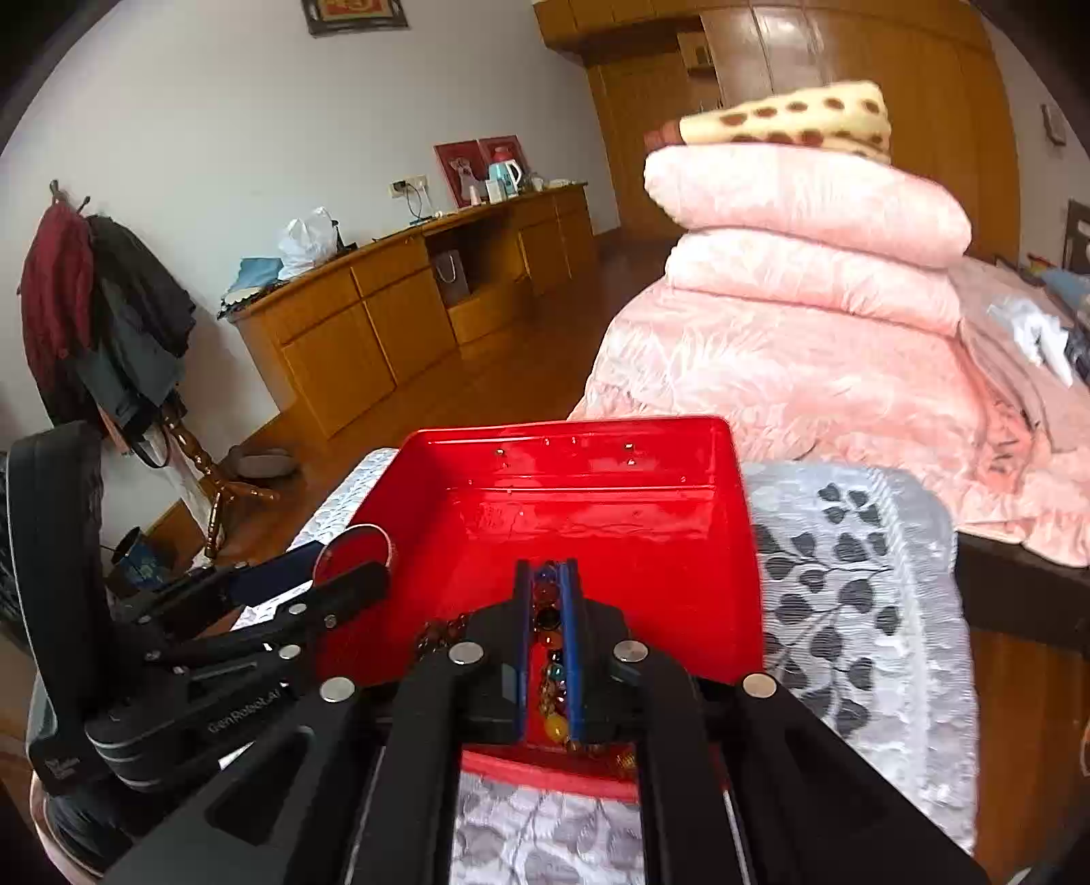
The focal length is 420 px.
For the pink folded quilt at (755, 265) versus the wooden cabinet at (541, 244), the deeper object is the wooden cabinet.
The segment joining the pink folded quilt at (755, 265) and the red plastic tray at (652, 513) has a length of 61 centimetres.
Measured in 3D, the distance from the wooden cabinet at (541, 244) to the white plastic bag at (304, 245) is 137 centimetres.
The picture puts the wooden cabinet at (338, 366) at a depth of 143 centimetres.
